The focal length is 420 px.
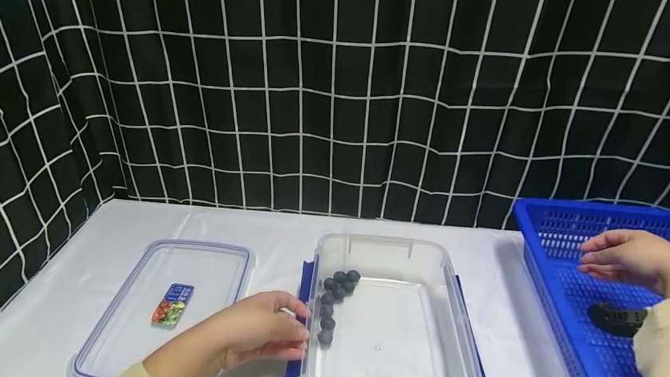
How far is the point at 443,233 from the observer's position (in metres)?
0.732

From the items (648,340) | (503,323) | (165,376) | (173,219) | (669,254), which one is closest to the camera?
(165,376)

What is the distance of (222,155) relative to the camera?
2.290ft

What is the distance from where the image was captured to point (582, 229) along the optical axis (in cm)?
65.8

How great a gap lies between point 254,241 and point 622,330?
0.480m

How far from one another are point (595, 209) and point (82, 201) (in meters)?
0.806

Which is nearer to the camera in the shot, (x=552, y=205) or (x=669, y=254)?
(x=669, y=254)

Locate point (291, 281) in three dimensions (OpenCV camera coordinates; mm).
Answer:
(-65, 149, 618)

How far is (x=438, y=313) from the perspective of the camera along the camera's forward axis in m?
0.587

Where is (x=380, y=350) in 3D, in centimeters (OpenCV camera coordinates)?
(5.5, 22.2, 54.3)

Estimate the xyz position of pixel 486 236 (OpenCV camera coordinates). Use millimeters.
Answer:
(250, 88, 733)

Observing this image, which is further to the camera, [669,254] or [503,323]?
[503,323]

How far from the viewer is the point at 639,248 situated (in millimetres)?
505

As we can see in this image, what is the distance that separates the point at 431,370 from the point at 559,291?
0.176 meters

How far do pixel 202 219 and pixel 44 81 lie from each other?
0.340 metres

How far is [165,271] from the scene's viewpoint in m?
0.609

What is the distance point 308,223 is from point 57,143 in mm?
423

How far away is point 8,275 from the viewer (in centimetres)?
53.1

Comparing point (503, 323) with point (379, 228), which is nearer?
point (503, 323)

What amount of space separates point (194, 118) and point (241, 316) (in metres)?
0.390

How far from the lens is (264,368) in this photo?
508mm

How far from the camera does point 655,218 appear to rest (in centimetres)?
66.0

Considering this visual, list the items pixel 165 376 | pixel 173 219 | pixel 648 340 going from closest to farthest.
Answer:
1. pixel 165 376
2. pixel 648 340
3. pixel 173 219
